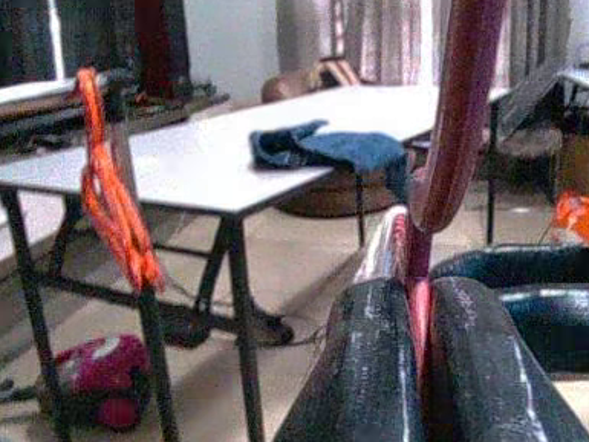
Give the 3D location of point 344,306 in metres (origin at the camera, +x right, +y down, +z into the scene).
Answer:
(0.007, 0.012, 0.084)

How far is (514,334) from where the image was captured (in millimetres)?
75

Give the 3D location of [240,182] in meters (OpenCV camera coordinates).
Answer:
(-0.087, -0.062, 1.058)

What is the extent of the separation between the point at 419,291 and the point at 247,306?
37.34 inches

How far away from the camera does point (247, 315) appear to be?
40.32 inches

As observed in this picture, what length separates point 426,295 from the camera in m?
0.089

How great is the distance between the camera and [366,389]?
0.065 m

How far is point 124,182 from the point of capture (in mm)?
790

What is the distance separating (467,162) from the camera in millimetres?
70

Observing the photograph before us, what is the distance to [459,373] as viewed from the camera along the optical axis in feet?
0.224

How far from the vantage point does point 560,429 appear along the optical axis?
0.194ft

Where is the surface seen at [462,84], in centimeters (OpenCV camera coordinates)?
(1.8, -1.4, 6.5)

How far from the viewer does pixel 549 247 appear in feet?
0.673
